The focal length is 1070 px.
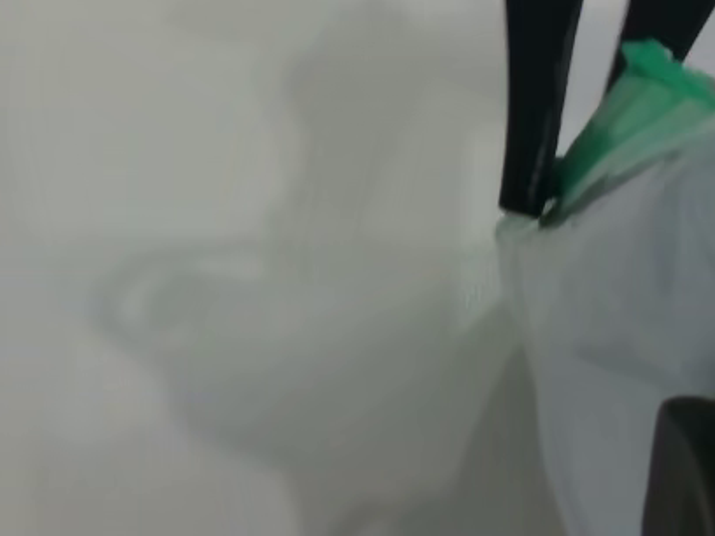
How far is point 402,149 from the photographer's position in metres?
0.436

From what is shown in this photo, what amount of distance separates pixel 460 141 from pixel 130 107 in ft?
0.444

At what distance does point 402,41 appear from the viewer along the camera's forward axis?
0.473 metres

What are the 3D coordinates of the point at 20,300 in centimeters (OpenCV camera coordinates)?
(-11.8, 1.1, 37.5)

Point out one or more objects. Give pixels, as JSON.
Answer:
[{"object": "bag", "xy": [591, 191]}]

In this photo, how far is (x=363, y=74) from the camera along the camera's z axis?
1.505 ft

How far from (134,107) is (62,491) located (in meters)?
0.165

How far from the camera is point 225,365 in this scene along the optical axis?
1.212 feet

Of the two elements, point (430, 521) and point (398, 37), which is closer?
point (430, 521)

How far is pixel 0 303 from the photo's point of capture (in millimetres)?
373

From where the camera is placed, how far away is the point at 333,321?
1.263 ft

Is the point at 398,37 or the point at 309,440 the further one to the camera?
the point at 398,37

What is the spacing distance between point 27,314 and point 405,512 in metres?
0.146

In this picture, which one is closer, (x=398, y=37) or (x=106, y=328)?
(x=106, y=328)

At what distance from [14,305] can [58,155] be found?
7.0 centimetres

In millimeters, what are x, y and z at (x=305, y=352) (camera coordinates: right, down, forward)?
(-18, 30, 376)

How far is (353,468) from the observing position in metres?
0.353

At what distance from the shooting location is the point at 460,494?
35.3cm
